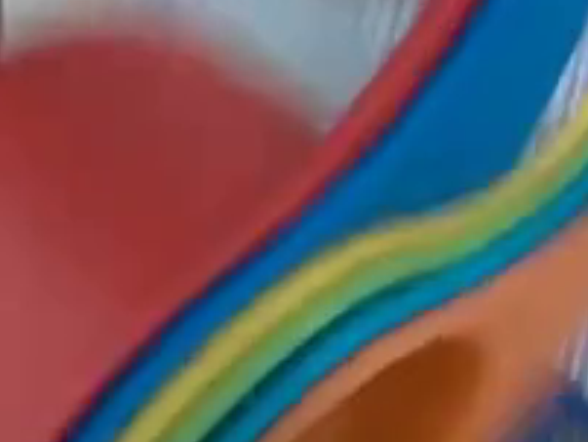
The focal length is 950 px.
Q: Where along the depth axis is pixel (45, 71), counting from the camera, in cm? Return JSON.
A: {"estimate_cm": 11.4}
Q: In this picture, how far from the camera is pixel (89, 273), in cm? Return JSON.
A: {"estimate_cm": 9.9}
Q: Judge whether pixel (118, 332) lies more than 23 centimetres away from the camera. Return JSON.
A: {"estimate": false}
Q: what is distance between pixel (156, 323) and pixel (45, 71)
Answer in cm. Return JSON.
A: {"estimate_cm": 3.8}
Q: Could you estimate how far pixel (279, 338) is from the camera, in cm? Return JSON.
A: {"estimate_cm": 9.5}
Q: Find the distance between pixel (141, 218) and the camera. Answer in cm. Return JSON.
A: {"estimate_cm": 10.2}
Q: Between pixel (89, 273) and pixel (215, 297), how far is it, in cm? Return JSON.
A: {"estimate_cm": 1.4}
